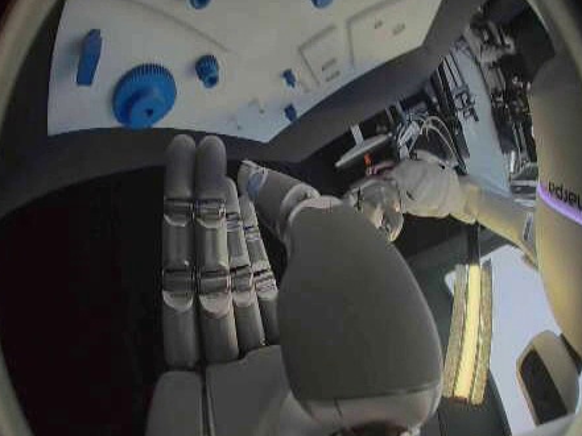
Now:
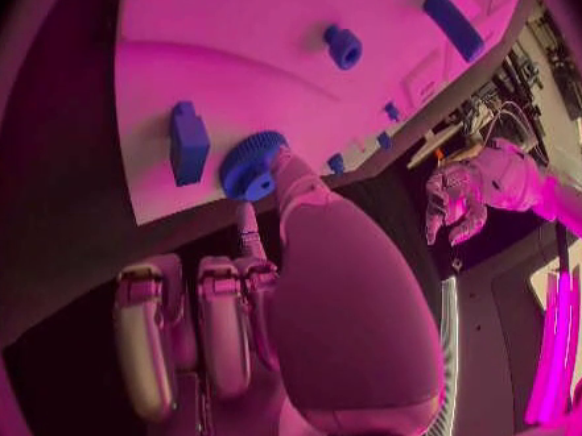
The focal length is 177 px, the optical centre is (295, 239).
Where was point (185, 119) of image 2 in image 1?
[92, 43]
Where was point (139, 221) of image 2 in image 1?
[49, 133]
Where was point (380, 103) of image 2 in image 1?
[277, 67]
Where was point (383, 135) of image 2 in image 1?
[290, 107]
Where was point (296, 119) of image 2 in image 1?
[182, 59]
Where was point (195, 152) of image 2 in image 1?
[90, 58]
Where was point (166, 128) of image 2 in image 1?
[80, 48]
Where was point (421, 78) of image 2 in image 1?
[318, 49]
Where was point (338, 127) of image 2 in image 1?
[230, 79]
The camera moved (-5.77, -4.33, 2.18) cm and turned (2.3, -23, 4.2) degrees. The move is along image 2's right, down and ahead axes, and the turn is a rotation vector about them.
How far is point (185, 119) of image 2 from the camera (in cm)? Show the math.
Match in image 1: (92, 43)
Lens distortion: too large to triangulate
Depth by eye ≈ 6.0 cm
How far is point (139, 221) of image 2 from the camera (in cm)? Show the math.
Match in image 1: (49, 133)
Lens distortion: too large to triangulate
Depth by eye ≈ 10.1 cm
